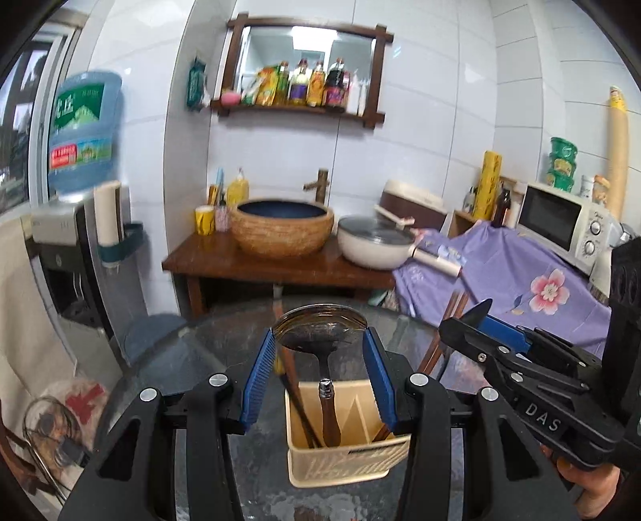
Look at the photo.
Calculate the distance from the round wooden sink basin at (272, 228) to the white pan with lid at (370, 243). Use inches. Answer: 12.0in
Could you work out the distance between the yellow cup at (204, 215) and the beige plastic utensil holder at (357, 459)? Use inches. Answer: 39.2in
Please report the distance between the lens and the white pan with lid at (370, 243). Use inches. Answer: 29.6in
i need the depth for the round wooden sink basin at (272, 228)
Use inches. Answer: 28.4in
